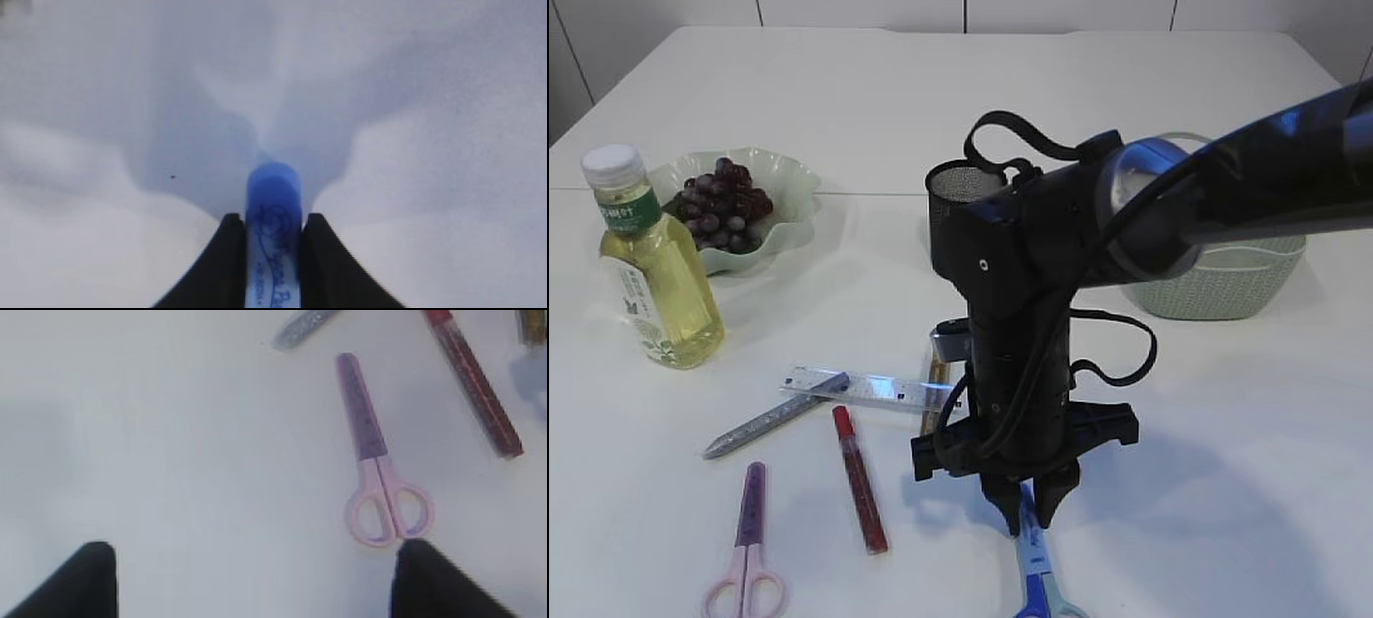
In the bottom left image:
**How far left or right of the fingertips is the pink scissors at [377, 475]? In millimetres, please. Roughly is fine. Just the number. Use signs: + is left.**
-78

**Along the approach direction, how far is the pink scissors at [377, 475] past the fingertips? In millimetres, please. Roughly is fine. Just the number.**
264

